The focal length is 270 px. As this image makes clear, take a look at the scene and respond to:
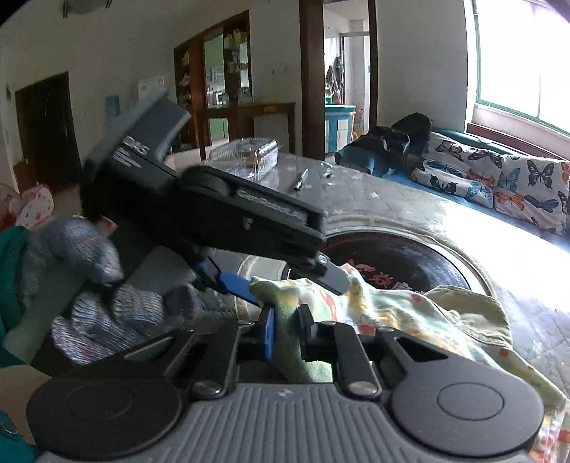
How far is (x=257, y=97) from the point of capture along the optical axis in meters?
2.83

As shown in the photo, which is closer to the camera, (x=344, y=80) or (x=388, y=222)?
(x=388, y=222)

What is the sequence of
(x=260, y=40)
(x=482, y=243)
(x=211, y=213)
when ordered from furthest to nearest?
(x=260, y=40), (x=482, y=243), (x=211, y=213)

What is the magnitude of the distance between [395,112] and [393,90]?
0.637 feet

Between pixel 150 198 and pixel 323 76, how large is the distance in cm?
288.1

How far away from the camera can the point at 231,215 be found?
0.14m

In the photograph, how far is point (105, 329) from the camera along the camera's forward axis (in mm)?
106

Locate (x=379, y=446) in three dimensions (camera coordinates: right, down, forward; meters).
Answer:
(0.019, 0.039, 0.039)

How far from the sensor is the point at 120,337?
0.373ft

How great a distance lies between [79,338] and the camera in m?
0.10

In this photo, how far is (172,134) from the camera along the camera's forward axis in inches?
5.47

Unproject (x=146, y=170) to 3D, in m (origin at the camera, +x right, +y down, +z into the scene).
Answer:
(-0.075, -0.041, 0.124)

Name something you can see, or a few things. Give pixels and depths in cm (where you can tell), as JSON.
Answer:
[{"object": "pen", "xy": [301, 180], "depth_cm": 55.3}, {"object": "clear plastic box", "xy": [249, 157]}, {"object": "butterfly-print sofa", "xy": [498, 178], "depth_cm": 125.4}]

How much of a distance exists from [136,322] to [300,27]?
2.96 metres

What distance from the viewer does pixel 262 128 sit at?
2.97m

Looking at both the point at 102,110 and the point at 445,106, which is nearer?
the point at 445,106

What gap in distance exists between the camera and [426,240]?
0.36 metres

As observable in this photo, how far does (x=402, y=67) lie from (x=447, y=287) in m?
2.14
